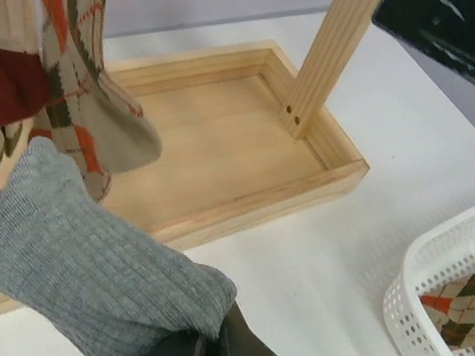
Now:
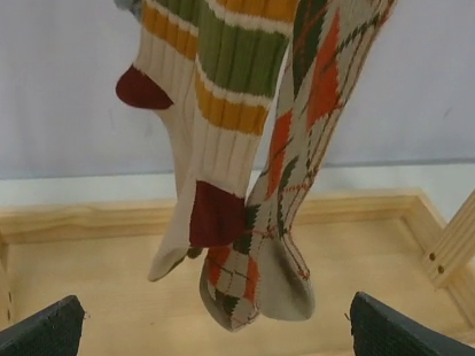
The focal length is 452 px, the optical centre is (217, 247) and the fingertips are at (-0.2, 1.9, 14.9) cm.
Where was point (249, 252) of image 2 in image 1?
[71, 121]
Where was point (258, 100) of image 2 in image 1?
out of view
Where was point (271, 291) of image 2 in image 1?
[112, 146]
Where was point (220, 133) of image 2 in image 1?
out of view
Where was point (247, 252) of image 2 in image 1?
[69, 122]
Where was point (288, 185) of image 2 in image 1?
[80, 14]
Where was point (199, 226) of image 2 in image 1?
out of view
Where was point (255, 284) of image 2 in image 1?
[93, 150]
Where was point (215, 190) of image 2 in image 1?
[1, 53]
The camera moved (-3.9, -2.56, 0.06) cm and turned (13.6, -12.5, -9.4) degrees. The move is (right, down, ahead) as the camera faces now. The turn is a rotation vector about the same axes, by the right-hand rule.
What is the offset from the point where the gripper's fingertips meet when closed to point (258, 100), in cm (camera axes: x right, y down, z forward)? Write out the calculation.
In image 1: out of view, so can't triangulate
Depth by eye ≈ 23.4 cm
Right of the camera = (x − centre x) × depth / focal length = (258 − 217) × 23.4 / 452 = 2.1 cm
Down from the camera = (y − centre y) × depth / focal length = (100 − 247) × 23.4 / 452 = -7.6 cm
Offset = (right, down, depth) − fingertips = (2.1, -7.6, 23.4) − (-0.2, 1.9, 14.9) = (2.3, -9.5, 8.5) cm
Would closing now pinch that exact spot? no
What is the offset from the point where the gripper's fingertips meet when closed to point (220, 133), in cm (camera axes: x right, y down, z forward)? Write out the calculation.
In image 1: out of view, so can't triangulate
Depth by eye ≈ 25.1 cm
Right of the camera = (x − centre x) × depth / focal length = (220 − 217) × 25.1 / 452 = 0.2 cm
Down from the camera = (y − centre y) × depth / focal length = (133 − 247) × 25.1 / 452 = -6.3 cm
Offset = (right, down, depth) − fingertips = (0.2, -6.3, 25.1) − (-0.2, 1.9, 14.9) = (0.4, -8.2, 10.2) cm
Would closing now pinch that exact spot? no
